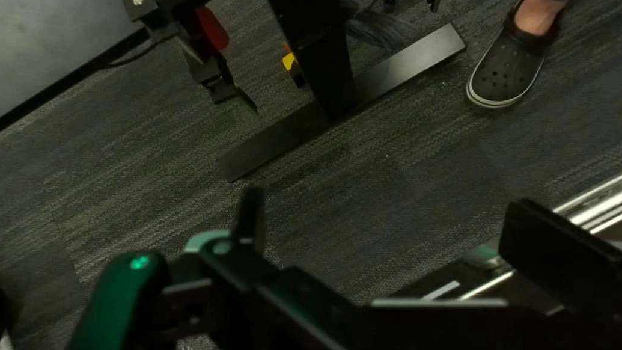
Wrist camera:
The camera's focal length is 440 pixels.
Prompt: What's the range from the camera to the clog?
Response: 94 cm

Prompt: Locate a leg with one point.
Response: (538,17)

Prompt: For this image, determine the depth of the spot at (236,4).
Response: 115 cm

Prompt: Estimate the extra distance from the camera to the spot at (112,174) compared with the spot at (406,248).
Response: 15 cm

